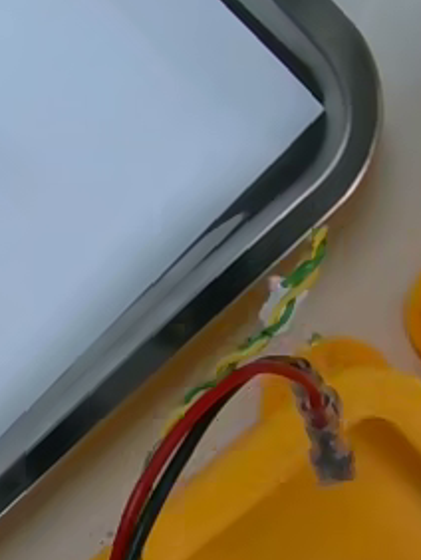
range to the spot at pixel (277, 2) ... 244 mm
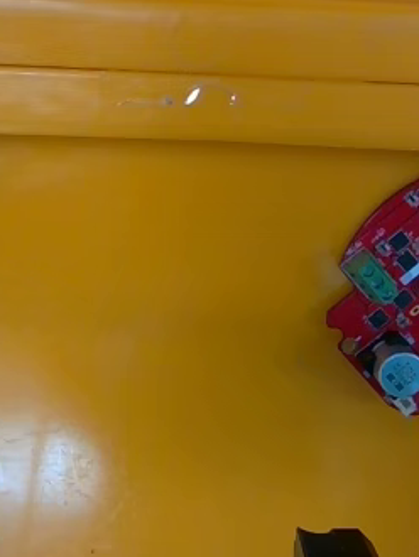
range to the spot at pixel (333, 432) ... 266 mm
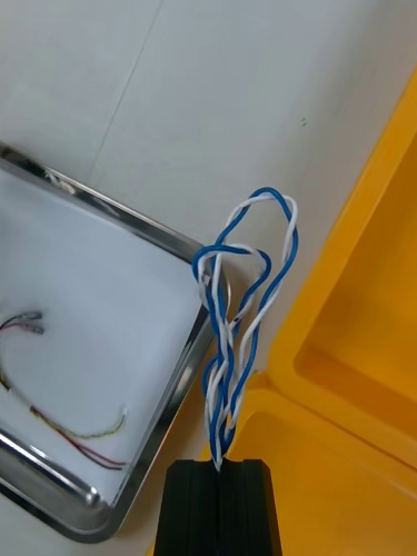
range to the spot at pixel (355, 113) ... 304 mm
